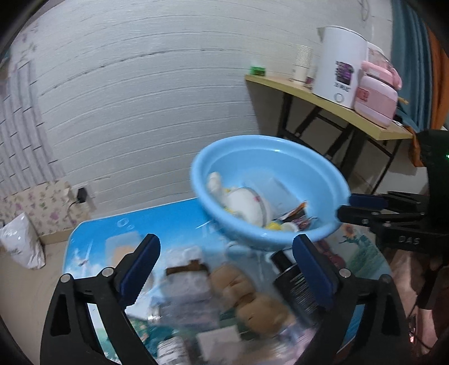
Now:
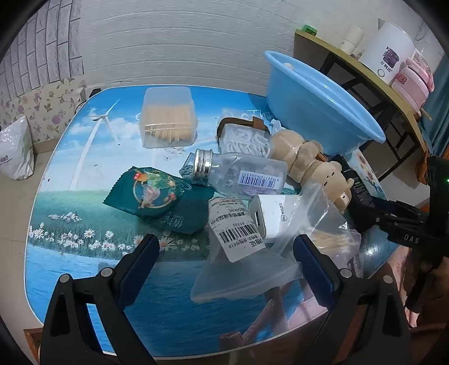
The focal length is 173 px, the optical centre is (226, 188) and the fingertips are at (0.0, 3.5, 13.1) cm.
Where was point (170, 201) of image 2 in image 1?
[145, 338]
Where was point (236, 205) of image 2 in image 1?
[170, 346]
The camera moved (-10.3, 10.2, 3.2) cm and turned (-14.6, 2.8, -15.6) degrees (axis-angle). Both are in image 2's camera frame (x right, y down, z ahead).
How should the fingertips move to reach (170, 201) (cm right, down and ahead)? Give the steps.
Same point in image 1: (145, 338)
Lens distortion: too large to triangulate
Estimated depth ≈ 13.3 cm
Right of the camera ≈ -4.5 cm
Down from the camera ≈ 1.1 cm
Offset = (right, down, depth) - fingertips = (-4.5, 1.1, 13.3) - (0.0, 3.5, 13.1) = (-4.5, -2.4, 0.2) cm
Between the fingers? no
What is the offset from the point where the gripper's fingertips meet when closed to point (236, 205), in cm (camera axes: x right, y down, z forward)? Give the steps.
Same point in image 1: (170, 346)
Lens distortion: too large to triangulate
Estimated depth ≈ 11.6 cm
Right of the camera = (x - centre x) · depth / focal length = (236 - 226) · 11.6 / 173 = 0.7 cm
Down from the camera = (y - centre y) · depth / focal length = (205 - 188) · 11.6 / 173 = 1.1 cm
Offset = (right, down, depth) - fingertips = (0.7, 1.1, 11.6) - (0.0, 3.5, 13.1) = (0.7, -2.4, -1.5) cm
Between the fingers? no
